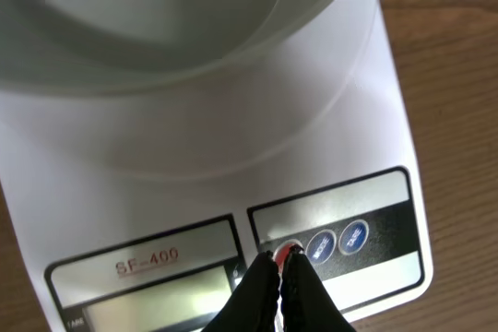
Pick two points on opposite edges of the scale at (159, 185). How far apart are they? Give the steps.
Physical span ≈ 15.0 cm
Edges: (19, 244), (412, 143)
Apparent span = sqrt((412 - 19)^2 + (244 - 143)^2) = 406 px
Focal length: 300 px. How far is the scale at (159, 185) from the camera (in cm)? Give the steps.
Depth = focal length * physical span / apparent span = 300 * 15.0 / 406 = 11.1 cm
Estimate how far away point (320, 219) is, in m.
0.120
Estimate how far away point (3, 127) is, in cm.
9.9
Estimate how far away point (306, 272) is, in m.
0.078
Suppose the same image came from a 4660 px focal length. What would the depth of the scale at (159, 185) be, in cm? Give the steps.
Depth = focal length * physical span / apparent span = 4660 * 15.0 / 406 = 172.2 cm
